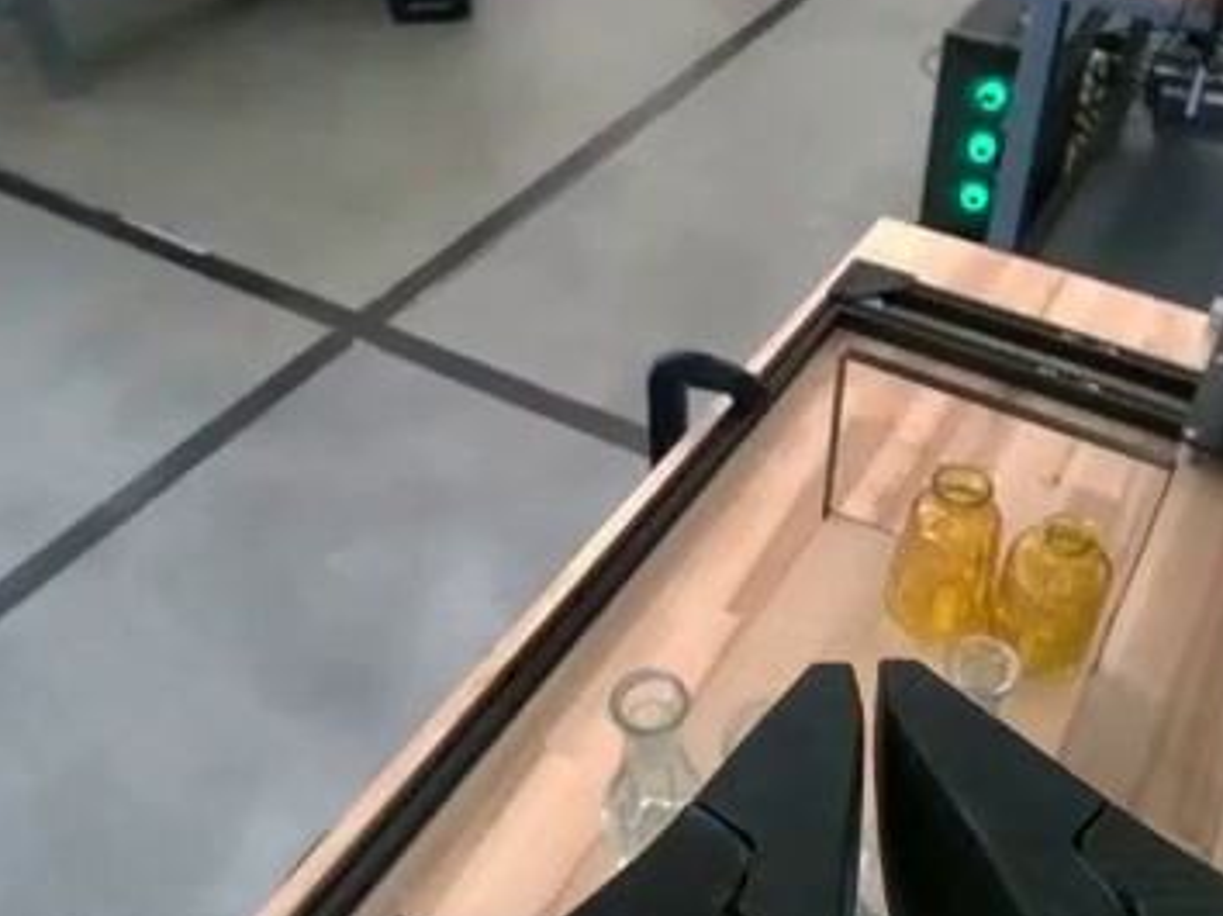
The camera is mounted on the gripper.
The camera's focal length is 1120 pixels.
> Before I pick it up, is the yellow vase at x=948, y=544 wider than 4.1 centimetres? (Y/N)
Y
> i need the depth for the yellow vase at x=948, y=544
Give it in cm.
63.4
